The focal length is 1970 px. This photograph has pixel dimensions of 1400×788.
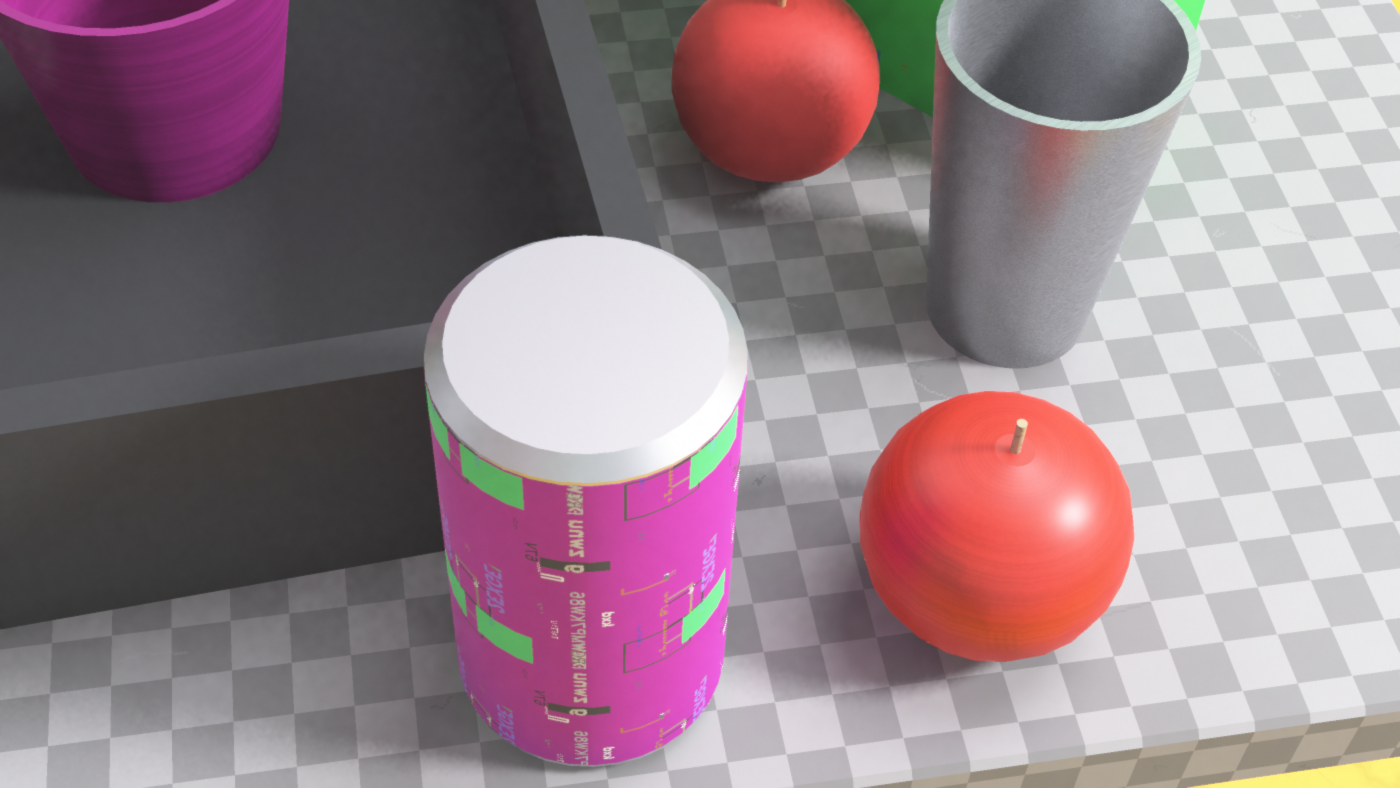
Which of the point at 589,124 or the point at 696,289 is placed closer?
the point at 696,289

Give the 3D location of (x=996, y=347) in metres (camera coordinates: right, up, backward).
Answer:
(0.083, 0.013, -0.550)

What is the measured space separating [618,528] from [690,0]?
304 millimetres

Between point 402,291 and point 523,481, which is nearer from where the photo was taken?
point 523,481

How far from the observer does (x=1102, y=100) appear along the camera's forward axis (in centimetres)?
53.5

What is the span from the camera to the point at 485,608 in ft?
1.412

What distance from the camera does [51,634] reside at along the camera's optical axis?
492mm

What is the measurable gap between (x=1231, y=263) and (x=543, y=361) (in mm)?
272

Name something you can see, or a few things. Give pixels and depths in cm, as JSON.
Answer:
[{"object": "can", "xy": [588, 491], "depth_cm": 38.3}]

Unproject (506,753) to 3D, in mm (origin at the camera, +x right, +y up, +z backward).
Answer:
(-47, -87, -475)

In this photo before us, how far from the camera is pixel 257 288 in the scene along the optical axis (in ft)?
1.846

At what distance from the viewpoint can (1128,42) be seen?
0.519m

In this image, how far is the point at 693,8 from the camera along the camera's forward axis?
0.651 meters

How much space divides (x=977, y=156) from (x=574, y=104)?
0.105 m

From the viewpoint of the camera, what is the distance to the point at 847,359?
0.557m

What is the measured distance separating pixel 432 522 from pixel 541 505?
119mm

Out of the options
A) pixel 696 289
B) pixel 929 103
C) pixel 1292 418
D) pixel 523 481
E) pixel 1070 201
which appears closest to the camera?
pixel 523 481

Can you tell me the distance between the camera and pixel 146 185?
0.575 meters
